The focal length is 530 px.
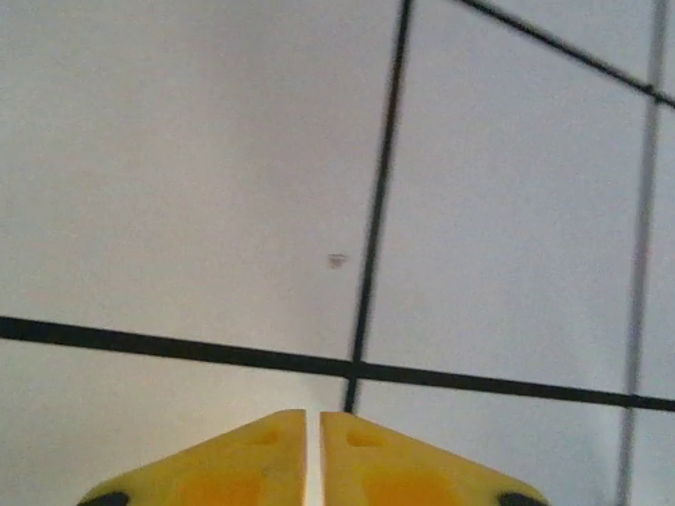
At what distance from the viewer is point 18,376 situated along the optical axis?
0.091 m

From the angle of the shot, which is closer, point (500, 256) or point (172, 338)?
point (172, 338)

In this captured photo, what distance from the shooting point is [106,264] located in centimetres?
9.8

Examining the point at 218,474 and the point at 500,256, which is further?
the point at 500,256

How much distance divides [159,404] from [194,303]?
0.81 inches

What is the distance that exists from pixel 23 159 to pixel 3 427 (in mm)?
47

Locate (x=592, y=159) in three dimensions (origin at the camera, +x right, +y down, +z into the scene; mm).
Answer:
(77, -28, 165)

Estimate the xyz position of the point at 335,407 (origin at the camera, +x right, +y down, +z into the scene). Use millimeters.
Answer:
(-1, 35, 121)

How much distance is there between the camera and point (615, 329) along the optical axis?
16.8 cm

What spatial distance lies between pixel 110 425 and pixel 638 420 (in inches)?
6.15

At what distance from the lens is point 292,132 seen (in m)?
0.118

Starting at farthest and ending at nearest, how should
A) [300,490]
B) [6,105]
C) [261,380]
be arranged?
[261,380], [6,105], [300,490]

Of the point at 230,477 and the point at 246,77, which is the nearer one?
the point at 230,477

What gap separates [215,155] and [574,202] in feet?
0.357

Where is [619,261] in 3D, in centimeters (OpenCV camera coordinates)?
(8.7, 0.3, 17.0)

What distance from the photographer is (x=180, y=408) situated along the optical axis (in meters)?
0.104

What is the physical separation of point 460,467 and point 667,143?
0.161 metres

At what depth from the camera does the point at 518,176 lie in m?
0.150

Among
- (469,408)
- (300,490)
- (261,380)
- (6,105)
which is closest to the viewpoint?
(300,490)

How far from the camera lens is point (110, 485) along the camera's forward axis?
0.215 feet

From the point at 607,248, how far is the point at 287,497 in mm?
140

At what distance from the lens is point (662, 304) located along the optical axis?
0.589 feet

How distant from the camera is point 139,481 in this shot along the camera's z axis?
0.217 ft
